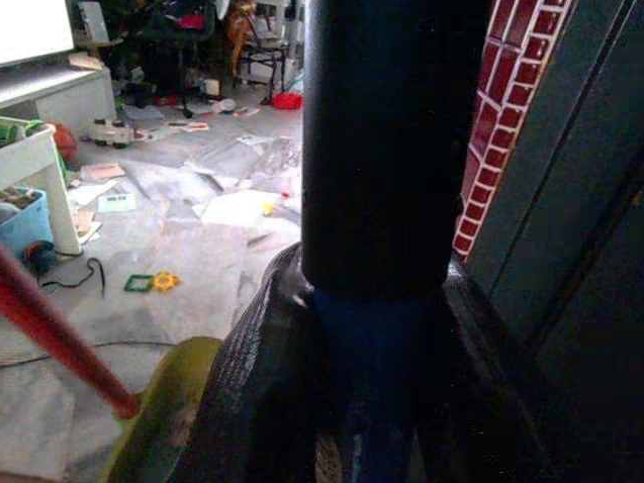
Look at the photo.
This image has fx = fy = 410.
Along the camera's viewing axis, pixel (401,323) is 6 centimeters out.
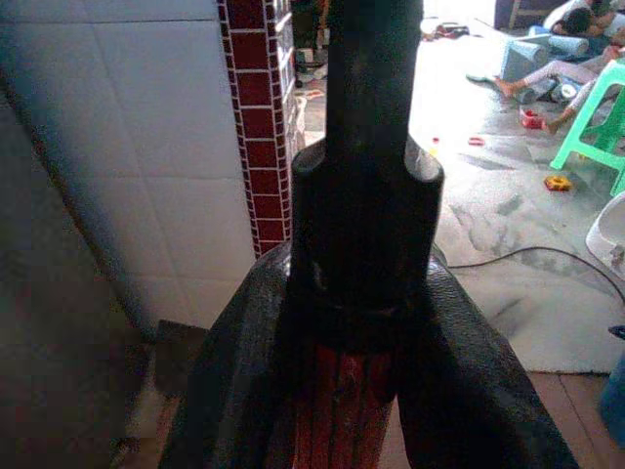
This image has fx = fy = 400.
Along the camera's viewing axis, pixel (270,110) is 55 centimeters out.
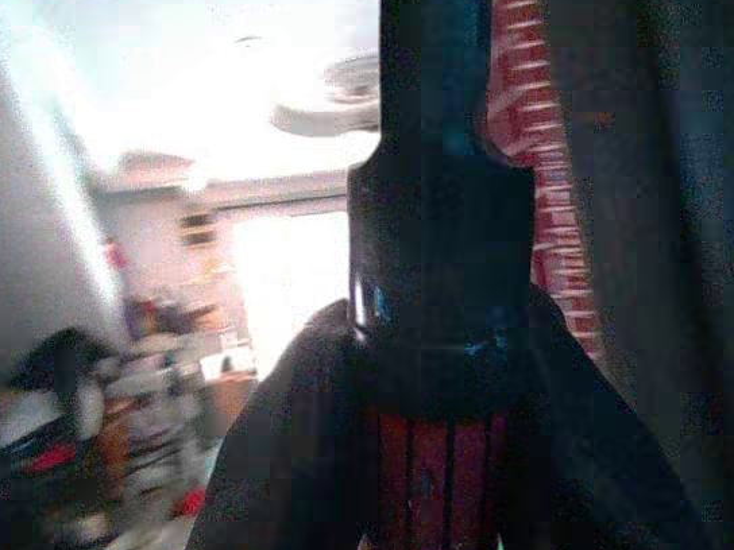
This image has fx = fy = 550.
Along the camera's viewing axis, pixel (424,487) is 7 centimeters out.
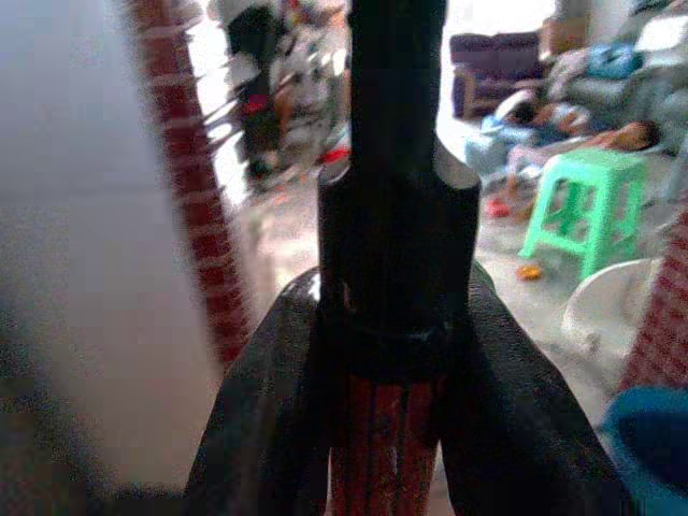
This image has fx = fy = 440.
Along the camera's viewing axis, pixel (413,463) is 8 centimeters out.
